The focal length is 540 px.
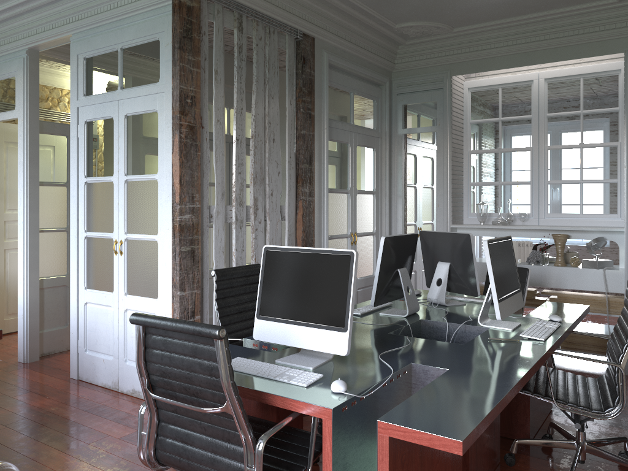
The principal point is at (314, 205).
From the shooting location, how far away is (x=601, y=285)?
15.0ft

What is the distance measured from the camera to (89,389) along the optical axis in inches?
162

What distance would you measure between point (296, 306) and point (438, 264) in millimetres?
1682

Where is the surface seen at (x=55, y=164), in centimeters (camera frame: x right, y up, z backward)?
(-244, 39, -513)

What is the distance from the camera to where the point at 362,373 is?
2137 mm

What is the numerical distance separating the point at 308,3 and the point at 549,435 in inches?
133

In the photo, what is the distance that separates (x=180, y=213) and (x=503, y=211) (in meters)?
3.40

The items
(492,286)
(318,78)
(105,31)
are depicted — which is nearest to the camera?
(492,286)

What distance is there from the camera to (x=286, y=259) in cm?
237

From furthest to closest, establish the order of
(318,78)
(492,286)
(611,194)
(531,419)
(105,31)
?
(611,194) > (318,78) > (105,31) > (531,419) > (492,286)

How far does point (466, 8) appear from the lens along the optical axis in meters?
4.43

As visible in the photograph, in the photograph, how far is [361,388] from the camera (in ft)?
6.45

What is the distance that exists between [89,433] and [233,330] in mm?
1152

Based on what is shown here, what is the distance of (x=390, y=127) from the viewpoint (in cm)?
566

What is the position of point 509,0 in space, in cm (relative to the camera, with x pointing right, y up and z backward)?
(154, 160, -426)

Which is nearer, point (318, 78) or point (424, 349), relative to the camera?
point (424, 349)

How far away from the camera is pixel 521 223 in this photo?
526 centimetres

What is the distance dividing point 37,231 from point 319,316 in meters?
3.66

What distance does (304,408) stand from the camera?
183cm

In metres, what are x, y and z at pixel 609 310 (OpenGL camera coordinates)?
(2.47, -0.88, -4.54)

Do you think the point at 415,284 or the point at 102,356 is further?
the point at 415,284

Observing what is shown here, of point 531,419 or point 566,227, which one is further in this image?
point 566,227

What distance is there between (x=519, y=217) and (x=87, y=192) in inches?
152
